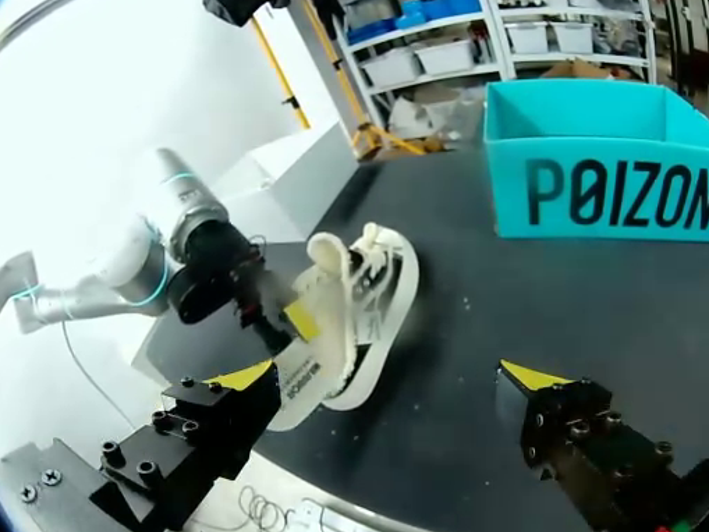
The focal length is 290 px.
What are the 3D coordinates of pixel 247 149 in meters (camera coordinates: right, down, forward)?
(-0.711, -0.743, 1.721)

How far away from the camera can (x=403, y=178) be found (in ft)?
2.016

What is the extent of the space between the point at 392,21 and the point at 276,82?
1013mm

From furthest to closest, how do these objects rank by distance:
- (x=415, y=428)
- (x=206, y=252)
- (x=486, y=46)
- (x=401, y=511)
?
(x=486, y=46)
(x=206, y=252)
(x=415, y=428)
(x=401, y=511)

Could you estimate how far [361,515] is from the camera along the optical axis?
0.710 m

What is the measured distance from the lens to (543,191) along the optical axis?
0.300m

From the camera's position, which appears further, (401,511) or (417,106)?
(417,106)

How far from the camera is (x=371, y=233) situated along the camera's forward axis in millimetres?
385

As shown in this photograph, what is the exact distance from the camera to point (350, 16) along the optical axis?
1.789 metres

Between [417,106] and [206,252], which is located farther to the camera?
[417,106]

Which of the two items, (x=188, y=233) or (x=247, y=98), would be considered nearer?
(x=188, y=233)

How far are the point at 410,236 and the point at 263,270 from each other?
0.854 ft

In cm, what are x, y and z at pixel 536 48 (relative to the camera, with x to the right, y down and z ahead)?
(117.2, -149.4, 129.0)

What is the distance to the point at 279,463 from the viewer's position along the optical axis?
0.976ft

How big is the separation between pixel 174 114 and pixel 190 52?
1.483 feet

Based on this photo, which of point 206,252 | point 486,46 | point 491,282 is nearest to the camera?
point 206,252

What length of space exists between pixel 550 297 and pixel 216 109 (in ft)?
6.281

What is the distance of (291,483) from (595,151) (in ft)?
4.315

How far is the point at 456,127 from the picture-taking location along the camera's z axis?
1692 mm

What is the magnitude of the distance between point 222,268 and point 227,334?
0.275m

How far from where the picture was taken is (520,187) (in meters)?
0.314

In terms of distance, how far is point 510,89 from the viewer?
43.4 cm

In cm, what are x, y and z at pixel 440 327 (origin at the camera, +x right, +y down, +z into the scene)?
(10.2, 7.5, 33.7)
